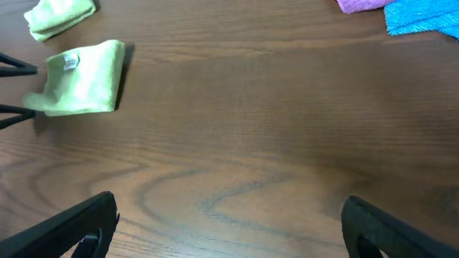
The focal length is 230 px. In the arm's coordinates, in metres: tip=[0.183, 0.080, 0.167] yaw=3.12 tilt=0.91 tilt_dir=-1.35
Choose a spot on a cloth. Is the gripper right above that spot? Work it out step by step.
Cloth: pixel (80, 92)
Where the gripper would land: (277, 229)
Offset right in the image ≈ -0.287 m
Offset up in the image ≈ 0.200 m
Image right, in the arm's axes = (cos(yaw), sin(yaw)) = (cos(3.12), sin(3.12)) = (-1.000, 0.022)
Image up, in the arm's axes = (-sin(yaw), cos(yaw)) = (-0.022, -1.000)
Move = offset right × image right + offset up × image up = -0.287 × (-1.000, 0.022) + 0.200 × (-0.022, -1.000) = (0.283, -0.206) m
Goal = tip + move = (0.183, 0.080) + (0.283, -0.206) = (0.466, -0.126) m
Length of the move = √(0.283² + (-0.206)²) = 0.350 m
Lined up (within 0.02 m)? 0.350 ≥ 0.02, so no
